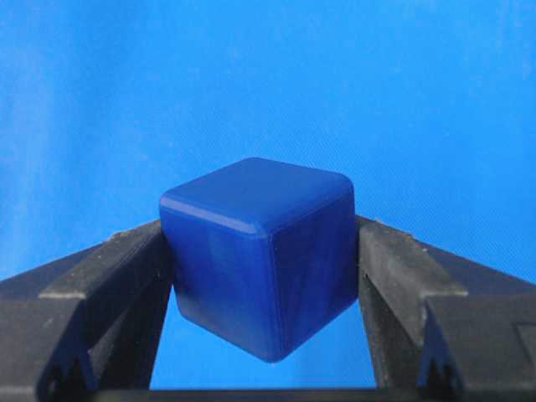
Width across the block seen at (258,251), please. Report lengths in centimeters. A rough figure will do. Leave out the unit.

4

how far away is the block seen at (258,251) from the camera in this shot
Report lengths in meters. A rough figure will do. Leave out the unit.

0.11

